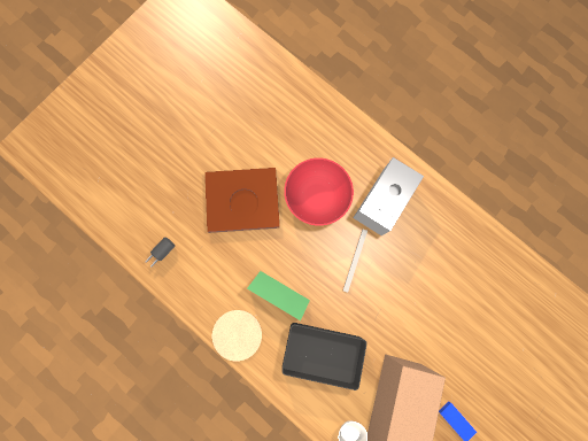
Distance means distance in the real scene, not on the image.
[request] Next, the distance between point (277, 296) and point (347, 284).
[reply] 131 millimeters
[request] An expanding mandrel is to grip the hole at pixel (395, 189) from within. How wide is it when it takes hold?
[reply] 22 millimeters
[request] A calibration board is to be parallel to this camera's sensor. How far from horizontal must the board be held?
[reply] 9°
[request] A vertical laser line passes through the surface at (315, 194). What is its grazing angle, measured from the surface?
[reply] 90°
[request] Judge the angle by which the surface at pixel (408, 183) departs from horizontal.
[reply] 0°
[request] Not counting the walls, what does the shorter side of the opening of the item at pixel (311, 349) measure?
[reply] 80 millimeters
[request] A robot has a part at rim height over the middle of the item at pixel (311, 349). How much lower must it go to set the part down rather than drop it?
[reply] 46 millimeters
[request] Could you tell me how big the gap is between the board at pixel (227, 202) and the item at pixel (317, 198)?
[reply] 20 millimeters
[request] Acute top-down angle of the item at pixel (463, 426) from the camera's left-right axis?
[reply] 49°
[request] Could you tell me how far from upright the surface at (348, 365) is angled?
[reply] 90°
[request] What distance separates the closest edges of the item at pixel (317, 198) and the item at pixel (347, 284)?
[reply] 52 millimeters
